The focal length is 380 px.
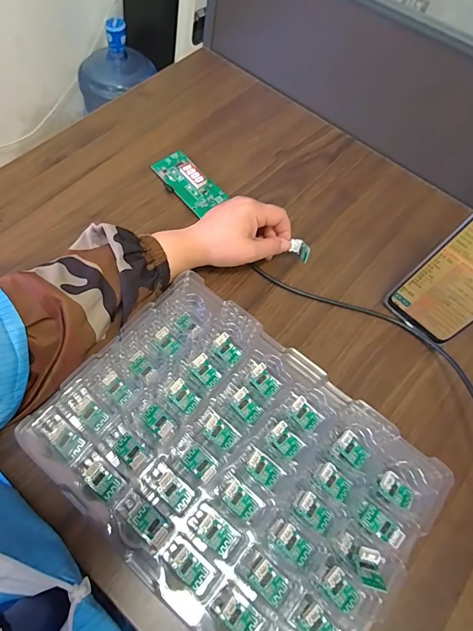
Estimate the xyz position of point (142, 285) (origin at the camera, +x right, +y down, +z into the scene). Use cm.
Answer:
(-9.0, -2.6, 33.7)

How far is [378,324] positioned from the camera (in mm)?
436

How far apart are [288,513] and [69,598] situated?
165 mm

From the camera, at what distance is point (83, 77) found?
1.203m

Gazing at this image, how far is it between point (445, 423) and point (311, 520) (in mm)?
186

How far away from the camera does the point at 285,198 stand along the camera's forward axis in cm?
50.0

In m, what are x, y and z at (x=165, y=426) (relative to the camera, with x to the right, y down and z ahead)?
(-0.061, 0.091, 0.295)

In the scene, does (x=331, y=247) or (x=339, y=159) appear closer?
(x=331, y=247)

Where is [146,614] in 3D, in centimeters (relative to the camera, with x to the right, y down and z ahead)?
(-7.1, 22.8, 26.6)

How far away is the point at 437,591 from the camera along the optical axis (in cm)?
32.8

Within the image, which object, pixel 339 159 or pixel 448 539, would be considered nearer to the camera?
pixel 448 539

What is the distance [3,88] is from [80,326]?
4.148 ft

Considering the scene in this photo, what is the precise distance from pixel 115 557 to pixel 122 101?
0.550 meters

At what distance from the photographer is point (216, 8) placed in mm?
570

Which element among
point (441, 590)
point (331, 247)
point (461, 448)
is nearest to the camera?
point (441, 590)

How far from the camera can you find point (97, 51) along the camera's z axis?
1.176 m

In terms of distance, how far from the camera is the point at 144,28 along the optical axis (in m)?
1.174

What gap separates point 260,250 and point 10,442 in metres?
0.302

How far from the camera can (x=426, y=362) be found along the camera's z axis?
0.427 metres

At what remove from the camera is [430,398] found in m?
0.409

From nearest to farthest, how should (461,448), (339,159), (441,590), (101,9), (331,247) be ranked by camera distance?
(441,590)
(461,448)
(331,247)
(339,159)
(101,9)

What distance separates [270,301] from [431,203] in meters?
0.264

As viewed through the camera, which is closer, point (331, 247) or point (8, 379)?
point (8, 379)
